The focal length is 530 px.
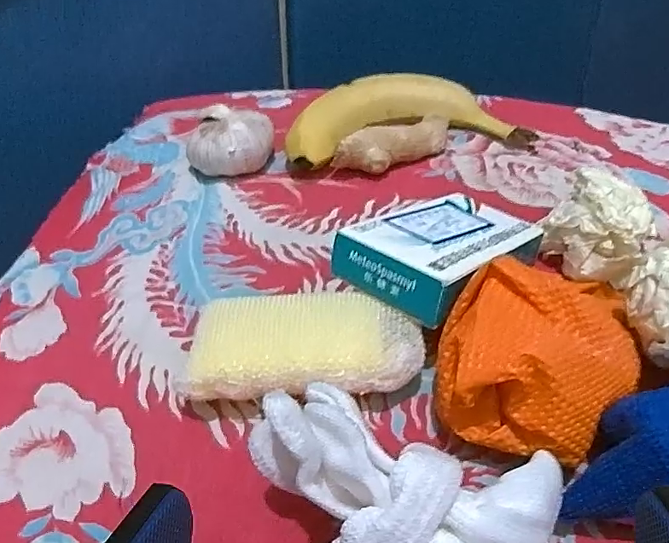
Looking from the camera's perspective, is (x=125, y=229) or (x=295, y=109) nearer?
(x=125, y=229)

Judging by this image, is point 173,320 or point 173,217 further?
point 173,217

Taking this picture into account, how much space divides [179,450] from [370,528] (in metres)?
0.090

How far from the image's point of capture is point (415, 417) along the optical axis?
0.178 meters

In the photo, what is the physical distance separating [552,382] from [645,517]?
5.5 cm

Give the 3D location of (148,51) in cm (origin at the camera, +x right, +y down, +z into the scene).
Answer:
(-19.1, -22.2, 47.4)

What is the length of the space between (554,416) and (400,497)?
5.5 centimetres

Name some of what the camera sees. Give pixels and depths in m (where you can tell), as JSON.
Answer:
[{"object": "orange foam net", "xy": [532, 368]}, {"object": "banana", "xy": [394, 103], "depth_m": 0.342}, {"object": "pale yellow foam net", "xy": [302, 341]}, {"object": "knotted white foam net", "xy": [429, 521]}, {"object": "table", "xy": [2, 350], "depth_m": 0.218}, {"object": "ginger root", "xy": [394, 147], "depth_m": 0.307}]

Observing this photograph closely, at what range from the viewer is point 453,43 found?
602mm

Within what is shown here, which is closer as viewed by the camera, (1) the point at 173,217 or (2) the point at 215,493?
(2) the point at 215,493

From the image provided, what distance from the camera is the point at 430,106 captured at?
34.5 cm

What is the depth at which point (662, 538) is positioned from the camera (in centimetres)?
8.0

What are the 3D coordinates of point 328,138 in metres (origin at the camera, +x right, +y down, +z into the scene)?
(-0.005, -0.078, 0.305)

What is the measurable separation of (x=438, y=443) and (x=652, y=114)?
0.931 m

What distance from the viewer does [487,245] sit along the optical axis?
7.98 inches

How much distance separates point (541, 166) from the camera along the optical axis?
0.312 metres

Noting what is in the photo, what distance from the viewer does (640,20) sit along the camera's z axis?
2.218 ft

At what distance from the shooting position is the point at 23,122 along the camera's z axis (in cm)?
45.3
